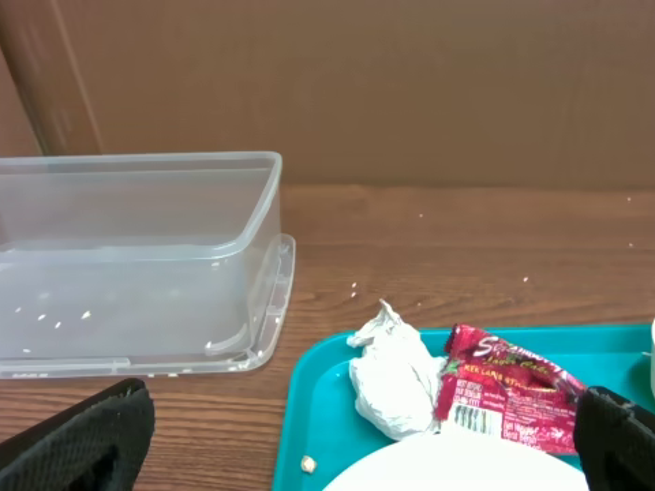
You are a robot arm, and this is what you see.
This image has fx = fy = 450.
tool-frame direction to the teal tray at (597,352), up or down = down
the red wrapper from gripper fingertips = 199 mm
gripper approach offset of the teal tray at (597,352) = 189 mm
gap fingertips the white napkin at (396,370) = 182 mm
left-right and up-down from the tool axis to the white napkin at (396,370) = 19 mm to the right and 115 mm down
